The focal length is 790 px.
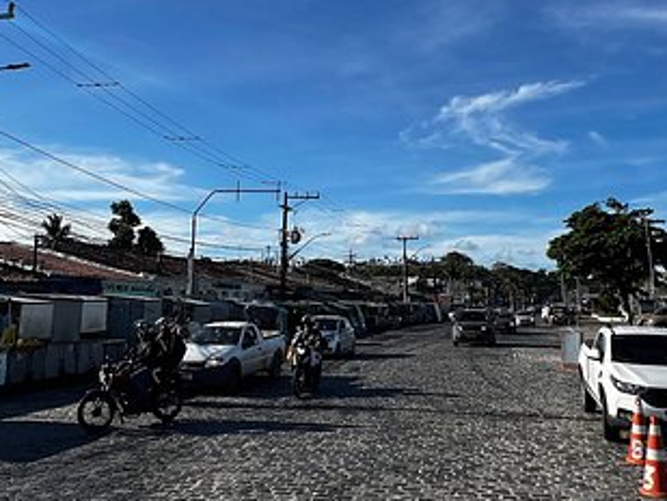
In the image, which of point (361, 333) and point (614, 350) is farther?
point (361, 333)

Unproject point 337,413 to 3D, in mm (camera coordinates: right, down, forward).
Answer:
(81, 3145, 15892)

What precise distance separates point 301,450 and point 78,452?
3.19 m

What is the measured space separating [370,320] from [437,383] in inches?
1567

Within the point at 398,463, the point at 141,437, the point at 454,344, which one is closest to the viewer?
the point at 398,463

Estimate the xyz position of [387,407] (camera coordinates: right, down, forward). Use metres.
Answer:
(1.12, 3.18, 16.75)

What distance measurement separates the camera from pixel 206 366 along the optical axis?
771 inches

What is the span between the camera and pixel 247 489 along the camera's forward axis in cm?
934

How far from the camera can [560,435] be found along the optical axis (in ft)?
43.2

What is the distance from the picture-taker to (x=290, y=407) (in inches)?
674

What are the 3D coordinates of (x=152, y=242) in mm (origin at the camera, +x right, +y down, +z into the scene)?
(-13825, -724, 60096)

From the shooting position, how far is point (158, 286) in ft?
132

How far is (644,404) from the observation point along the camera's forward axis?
11.2 metres

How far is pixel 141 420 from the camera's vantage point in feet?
49.4

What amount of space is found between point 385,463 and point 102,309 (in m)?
15.7

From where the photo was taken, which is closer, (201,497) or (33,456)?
(201,497)

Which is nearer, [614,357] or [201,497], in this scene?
[201,497]

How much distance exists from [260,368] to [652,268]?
149ft

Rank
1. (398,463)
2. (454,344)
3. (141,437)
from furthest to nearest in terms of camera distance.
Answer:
(454,344), (141,437), (398,463)

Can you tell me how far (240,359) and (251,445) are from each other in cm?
821

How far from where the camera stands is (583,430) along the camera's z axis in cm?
1362

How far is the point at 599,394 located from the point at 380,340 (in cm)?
3601

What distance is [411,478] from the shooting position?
9875mm
